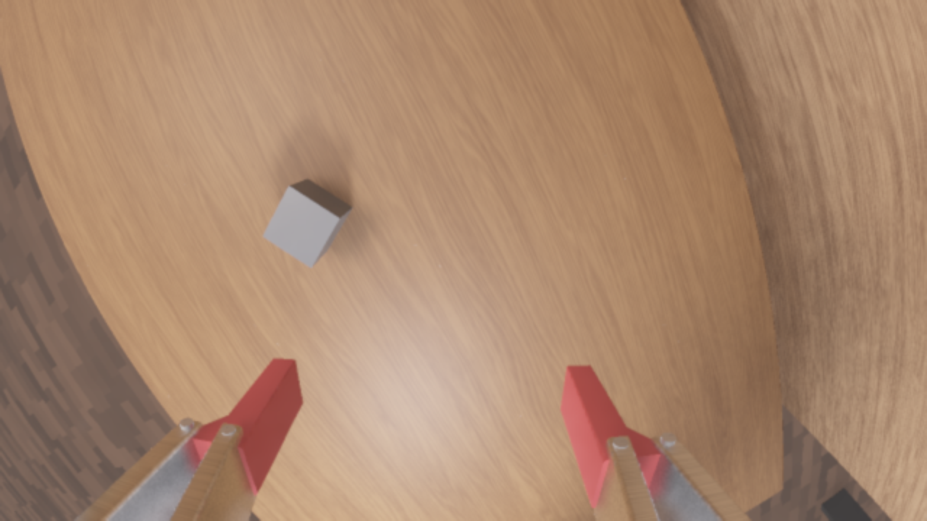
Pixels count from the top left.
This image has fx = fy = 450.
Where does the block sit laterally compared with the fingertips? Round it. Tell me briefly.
About 0.11m to the left.
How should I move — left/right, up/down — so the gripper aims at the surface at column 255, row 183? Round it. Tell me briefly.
0.18m to the left and 0.05m up, then it's aligned.
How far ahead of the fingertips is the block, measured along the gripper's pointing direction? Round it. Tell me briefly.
Approximately 0.20m.
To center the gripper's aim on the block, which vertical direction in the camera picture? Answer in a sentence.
Shift up, then it points at the block.
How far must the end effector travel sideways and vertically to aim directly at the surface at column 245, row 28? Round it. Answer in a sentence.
Jog 0.18m to the left and 0.19m up.
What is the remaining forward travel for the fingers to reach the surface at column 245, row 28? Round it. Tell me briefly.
Roughly 0.25m.
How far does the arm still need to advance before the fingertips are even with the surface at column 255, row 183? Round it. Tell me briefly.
Approx. 0.25m.
